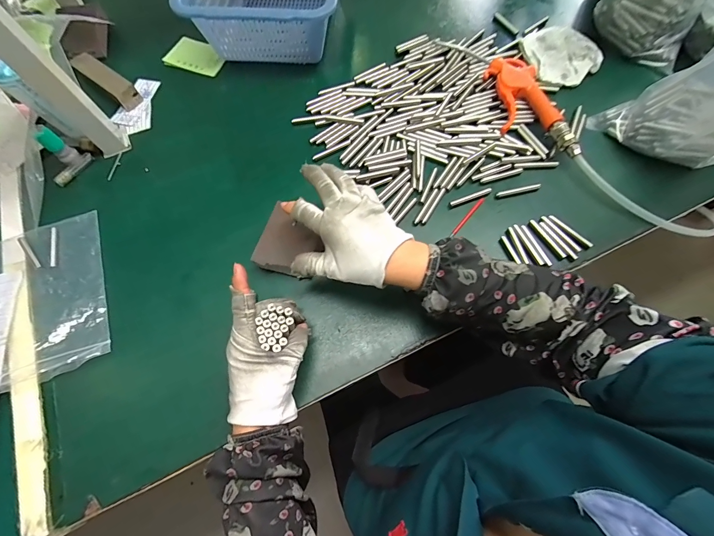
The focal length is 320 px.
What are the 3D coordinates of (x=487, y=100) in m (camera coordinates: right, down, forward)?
(0.192, -0.247, 0.473)

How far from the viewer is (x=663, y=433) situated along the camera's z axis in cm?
18.4

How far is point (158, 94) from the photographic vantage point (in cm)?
51.7

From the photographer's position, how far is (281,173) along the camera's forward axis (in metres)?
0.452

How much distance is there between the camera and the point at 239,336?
293mm

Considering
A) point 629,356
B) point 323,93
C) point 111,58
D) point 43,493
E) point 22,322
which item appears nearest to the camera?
point 629,356

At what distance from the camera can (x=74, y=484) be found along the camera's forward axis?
320 millimetres

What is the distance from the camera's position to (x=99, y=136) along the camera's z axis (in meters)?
0.444

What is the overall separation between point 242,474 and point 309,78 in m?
0.541

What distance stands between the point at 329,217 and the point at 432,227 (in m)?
0.156

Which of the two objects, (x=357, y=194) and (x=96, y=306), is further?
(x=96, y=306)

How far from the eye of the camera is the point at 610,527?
0.145 meters

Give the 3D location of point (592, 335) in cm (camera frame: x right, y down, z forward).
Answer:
(19.1, 5.5, 26.0)

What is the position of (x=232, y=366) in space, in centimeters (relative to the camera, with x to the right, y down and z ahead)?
(-11.3, 8.9, 29.2)

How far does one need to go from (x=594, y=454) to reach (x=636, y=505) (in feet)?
0.199

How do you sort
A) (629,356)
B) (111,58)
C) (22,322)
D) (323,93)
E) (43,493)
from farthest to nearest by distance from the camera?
(111,58), (323,93), (22,322), (43,493), (629,356)

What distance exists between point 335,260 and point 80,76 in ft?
1.738

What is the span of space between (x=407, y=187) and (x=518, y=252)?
159 mm

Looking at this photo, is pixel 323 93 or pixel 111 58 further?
pixel 111 58

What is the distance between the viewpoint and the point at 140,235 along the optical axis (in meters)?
0.419

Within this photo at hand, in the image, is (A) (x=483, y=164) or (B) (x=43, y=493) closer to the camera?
(B) (x=43, y=493)

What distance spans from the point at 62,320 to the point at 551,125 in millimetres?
650

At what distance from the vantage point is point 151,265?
15.93 inches
